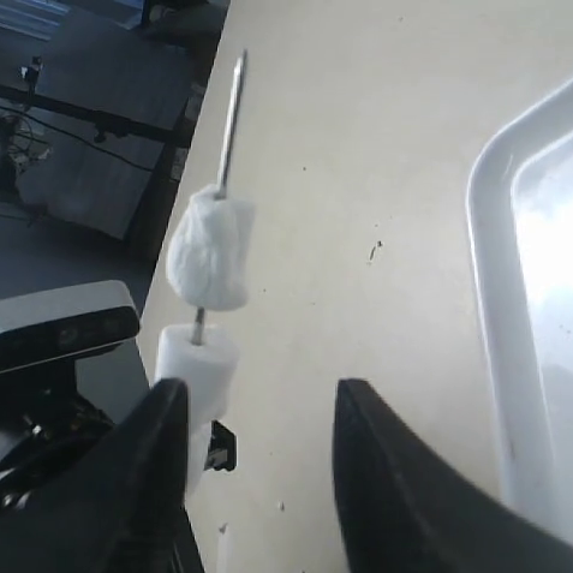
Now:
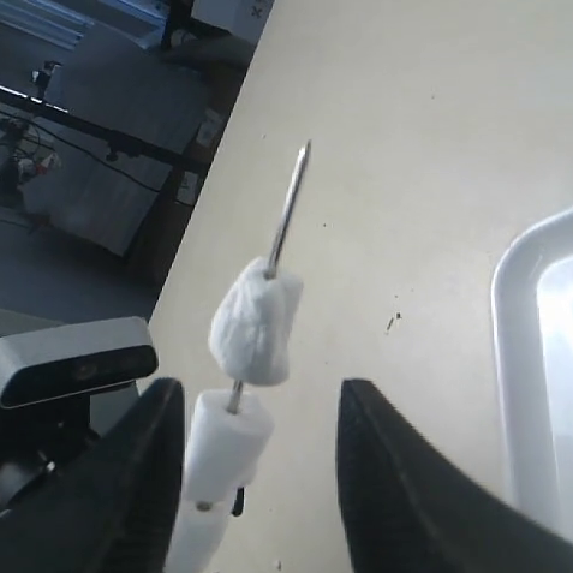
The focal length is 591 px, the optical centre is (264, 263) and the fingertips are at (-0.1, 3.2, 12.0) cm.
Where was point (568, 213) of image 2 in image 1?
[538, 106]
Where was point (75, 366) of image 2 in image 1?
[54, 331]
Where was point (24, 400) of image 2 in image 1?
[6, 366]
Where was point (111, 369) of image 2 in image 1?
[92, 332]
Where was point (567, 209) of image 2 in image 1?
[536, 103]
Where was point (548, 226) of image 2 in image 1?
[518, 124]
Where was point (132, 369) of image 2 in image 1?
[115, 332]
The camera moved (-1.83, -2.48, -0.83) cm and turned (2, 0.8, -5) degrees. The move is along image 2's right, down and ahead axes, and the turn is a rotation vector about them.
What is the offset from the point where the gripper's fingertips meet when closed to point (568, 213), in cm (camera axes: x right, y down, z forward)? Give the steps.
Same point in image 1: (538, 106)
Lens distortion: small
With the camera's turn undone = (538, 106) rotated by (-2, -0.8, 5) degrees = (537, 152)
Shift in y = 152 - 213 = -61 px
Pixels from centre = 152 - 263 = -111 px
Depth = (focal length * move down - pixels from centre * move ahead) / shift = (591 * (-2.48) - (-111) * (-0.83)) / (-61) = (-1465.68 - 92.13) / (-61) = -1557.81 / (-61) = 25.5 cm
Right of the camera ~ 12.9 cm
Down from the camera ~ -2.1 cm
Offset = (right, down, depth) - fingertips = (12.9, -2.1, 25.5) - (-0.1, 3.2, 12.0) = (13.0, -5.3, 13.5) cm
Is that point where the fingertips would close? no
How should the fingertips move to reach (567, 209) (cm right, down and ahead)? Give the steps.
Same point in image 1: (536, 103)
Lens distortion: small
With the camera's turn undone = (536, 103) rotated by (-2, -0.8, 5) degrees = (536, 149)
Shift in y = 149 - 209 = -60 px
Pixels from centre = 149 - 263 = -114 px
Depth = (focal length * move down - pixels from centre * move ahead) / shift = (591 * (-2.48) - (-114) * (-0.83)) / (-60) = (-1465.68 - 94.62) / (-60) = -1560.3 / (-60) = 26.0 cm
Right of the camera ~ 13.2 cm
Down from the camera ~ -2.3 cm
Offset = (right, down, depth) - fingertips = (13.2, -2.3, 26.0) - (-0.1, 3.2, 12.0) = (13.3, -5.5, 14.0) cm
Is that point where the fingertips would close? no
